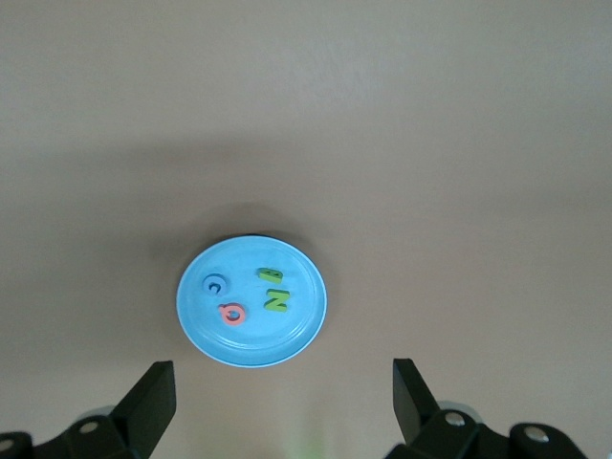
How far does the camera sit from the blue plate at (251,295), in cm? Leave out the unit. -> 51.0
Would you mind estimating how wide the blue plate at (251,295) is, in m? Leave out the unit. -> 0.196
